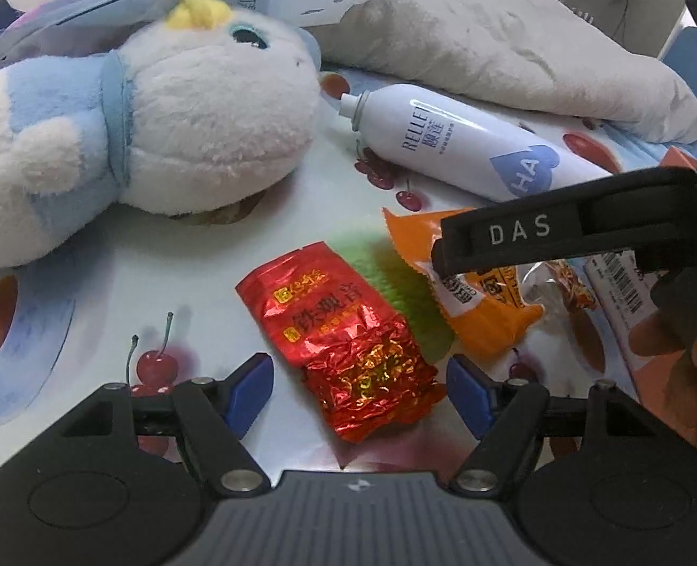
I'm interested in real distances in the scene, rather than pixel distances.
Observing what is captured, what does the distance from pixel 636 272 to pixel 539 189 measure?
87 millimetres

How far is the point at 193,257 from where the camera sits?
0.194 meters

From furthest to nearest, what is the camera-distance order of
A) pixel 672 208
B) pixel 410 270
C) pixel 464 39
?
pixel 464 39
pixel 410 270
pixel 672 208

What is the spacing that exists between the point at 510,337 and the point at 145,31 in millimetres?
233

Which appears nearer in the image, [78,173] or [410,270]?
[78,173]

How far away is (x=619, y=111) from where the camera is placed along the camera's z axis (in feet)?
1.324

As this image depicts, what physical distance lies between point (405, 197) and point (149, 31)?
0.187 meters

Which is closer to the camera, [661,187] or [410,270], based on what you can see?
[661,187]

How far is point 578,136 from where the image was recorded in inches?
15.90

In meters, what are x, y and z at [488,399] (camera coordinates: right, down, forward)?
(0.040, 0.034, 0.106)

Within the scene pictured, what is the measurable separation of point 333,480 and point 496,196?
0.795 ft

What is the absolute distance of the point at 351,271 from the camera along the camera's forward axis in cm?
19.8

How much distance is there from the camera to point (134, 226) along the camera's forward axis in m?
0.196

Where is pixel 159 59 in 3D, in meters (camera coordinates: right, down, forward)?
(-0.084, -0.097, 0.141)

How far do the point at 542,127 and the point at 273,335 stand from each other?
0.389m

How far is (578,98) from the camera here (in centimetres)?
37.8

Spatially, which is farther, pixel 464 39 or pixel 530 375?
pixel 464 39

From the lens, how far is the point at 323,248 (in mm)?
208

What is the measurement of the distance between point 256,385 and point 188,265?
91 mm

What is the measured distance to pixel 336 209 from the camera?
237 mm

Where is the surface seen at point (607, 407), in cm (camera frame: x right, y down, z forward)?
(6.3, 3.1, 8.0)

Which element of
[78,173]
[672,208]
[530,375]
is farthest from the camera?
[530,375]

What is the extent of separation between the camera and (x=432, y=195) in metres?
0.268
